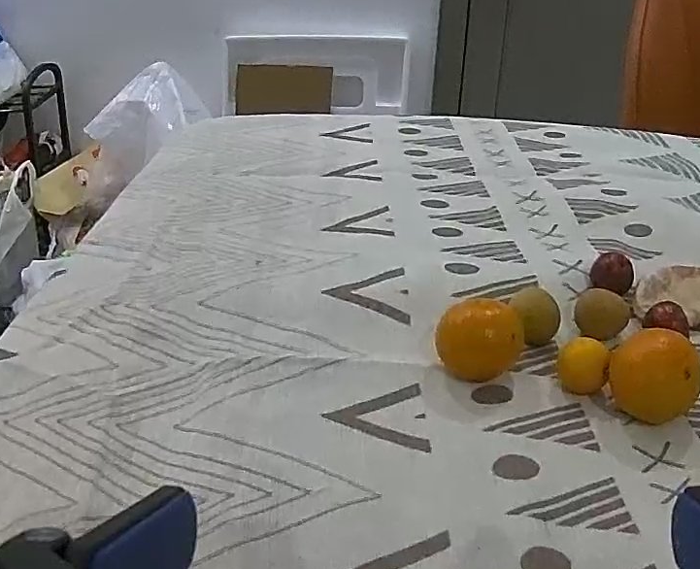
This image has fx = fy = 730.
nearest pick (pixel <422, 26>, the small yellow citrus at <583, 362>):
The small yellow citrus at <583, 362>
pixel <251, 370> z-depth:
31.6 cm
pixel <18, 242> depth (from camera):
160.6 cm
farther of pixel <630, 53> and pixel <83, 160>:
Pixel <83, 160>
